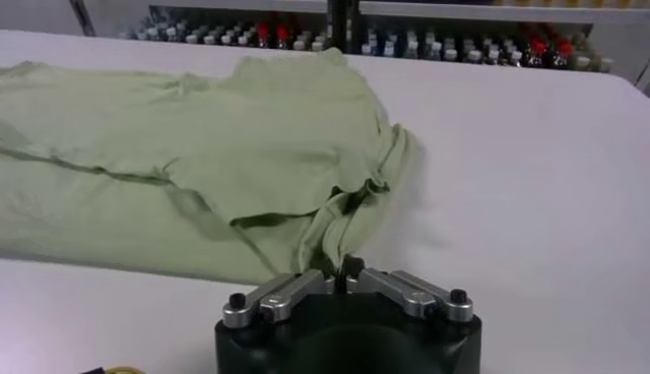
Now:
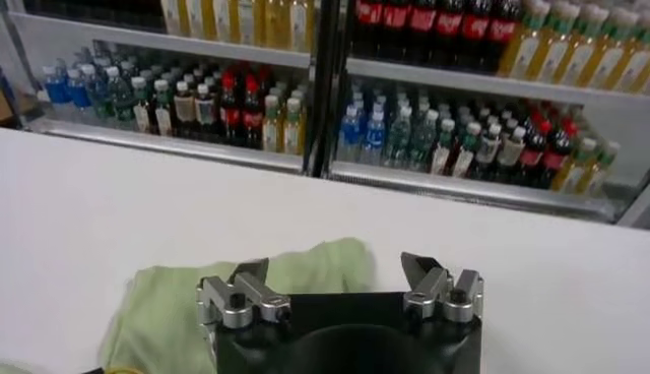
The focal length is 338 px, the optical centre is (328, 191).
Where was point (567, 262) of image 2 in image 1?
[466, 78]
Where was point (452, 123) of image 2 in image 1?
[455, 52]
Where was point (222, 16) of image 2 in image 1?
out of view
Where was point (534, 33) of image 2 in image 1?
out of view
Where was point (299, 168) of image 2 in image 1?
hidden
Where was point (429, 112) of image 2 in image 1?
[433, 43]
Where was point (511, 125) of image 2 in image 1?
[510, 51]
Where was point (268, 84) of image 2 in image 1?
[296, 33]
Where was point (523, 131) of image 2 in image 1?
[520, 54]
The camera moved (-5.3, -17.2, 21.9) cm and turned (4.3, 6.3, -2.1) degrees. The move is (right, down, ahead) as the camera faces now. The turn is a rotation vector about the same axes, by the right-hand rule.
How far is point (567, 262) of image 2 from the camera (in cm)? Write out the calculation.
Match in image 1: (466, 78)
Lens distortion: small
Without the rotation = (466, 78) rotated by (-4.3, -6.3, 2.1) degrees = (425, 113)
Disparity in y = 113 - 262 = -149 px
Pixels from centre = 113 - 191 = -78 px
Depth = (focal length * move down - pixels from centre * move ahead) / disparity = (338 * (-17.2) - (-78) * 21.9) / (-149) = (-5813.6 - (-1708.2)) / (-149) = -4105.4 / (-149) = 27.6 cm
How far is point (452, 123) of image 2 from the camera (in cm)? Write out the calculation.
Match in image 1: (455, 52)
Lens distortion: small
Without the rotation = (455, 52) rotated by (-4.3, -6.3, 2.1) degrees = (416, 89)
Disparity in x = 416 - 452 = -36 px
Pixels from centre = 416 - 328 = 88 px
Depth = (focal length * move right - pixels from centre * move ahead) / disparity = (338 * (-5.3) - 88 * 21.9) / (-36) = (-1791.4 - 1927.2) / (-36) = -3718.6 / (-36) = 103.3 cm
